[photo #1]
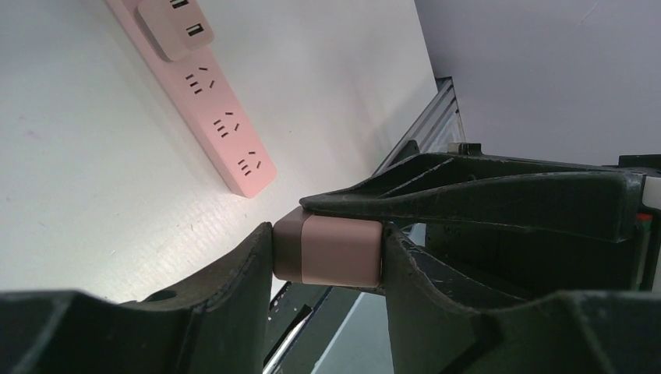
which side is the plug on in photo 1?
Left
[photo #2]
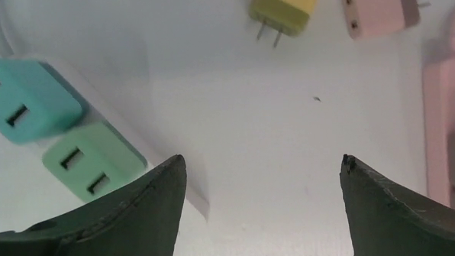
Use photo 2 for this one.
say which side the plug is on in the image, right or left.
Left
